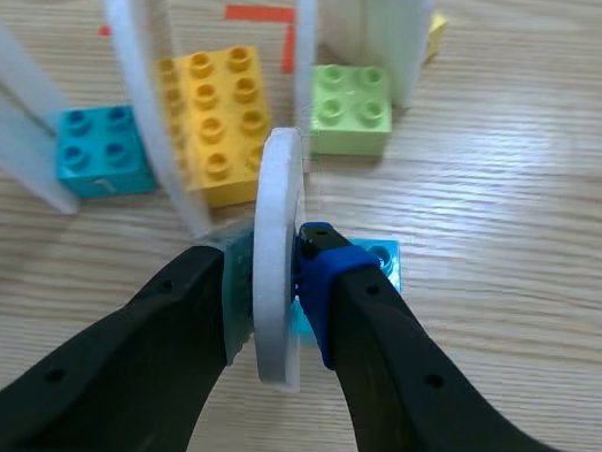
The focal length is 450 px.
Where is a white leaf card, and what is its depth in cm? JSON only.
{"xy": [280, 189], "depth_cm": 9.5}
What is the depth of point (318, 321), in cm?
10.3
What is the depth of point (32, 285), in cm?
18.0
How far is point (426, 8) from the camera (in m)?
0.16
